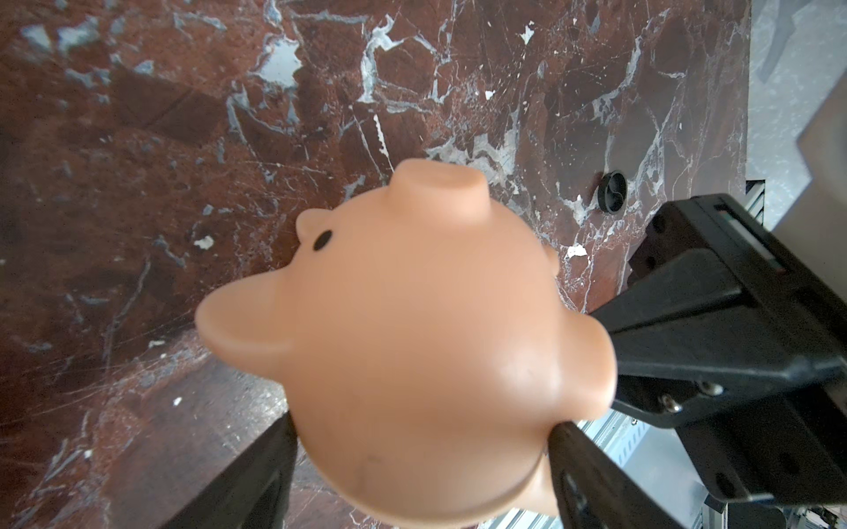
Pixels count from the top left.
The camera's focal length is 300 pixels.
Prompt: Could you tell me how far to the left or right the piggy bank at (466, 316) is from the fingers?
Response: 0.010 metres to the right.

